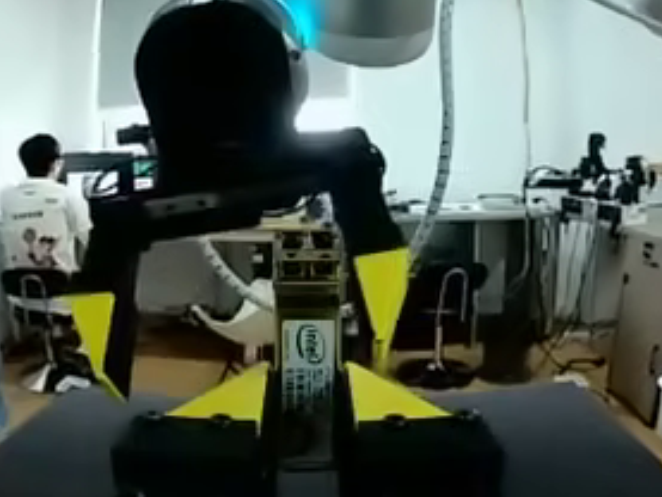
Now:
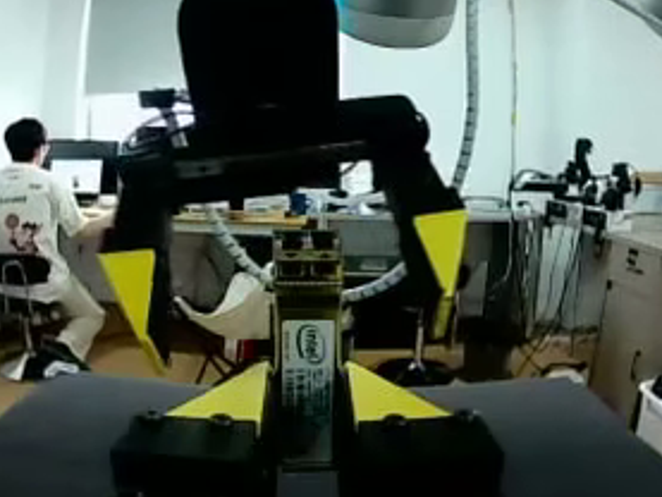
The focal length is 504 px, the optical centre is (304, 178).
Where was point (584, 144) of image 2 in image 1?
[597, 139]
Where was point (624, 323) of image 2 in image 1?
[642, 317]
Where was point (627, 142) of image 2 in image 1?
[640, 134]
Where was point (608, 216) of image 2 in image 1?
[623, 210]
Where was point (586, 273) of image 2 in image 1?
[603, 268]
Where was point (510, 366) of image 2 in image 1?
[529, 363]
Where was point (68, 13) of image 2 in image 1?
[79, 27]
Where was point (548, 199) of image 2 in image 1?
[563, 195]
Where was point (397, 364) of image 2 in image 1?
[418, 365]
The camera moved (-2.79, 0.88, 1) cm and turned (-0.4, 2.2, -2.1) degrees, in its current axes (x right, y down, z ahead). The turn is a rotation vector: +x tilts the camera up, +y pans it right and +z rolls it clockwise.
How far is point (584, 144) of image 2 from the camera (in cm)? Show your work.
Same point in image 1: (597, 139)
Lens distortion: too large to triangulate
Depth by eye ≈ 203.9 cm
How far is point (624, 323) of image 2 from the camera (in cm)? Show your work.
Same point in image 1: (642, 317)
Lens distortion: too large to triangulate
Depth by eye ≈ 161.3 cm
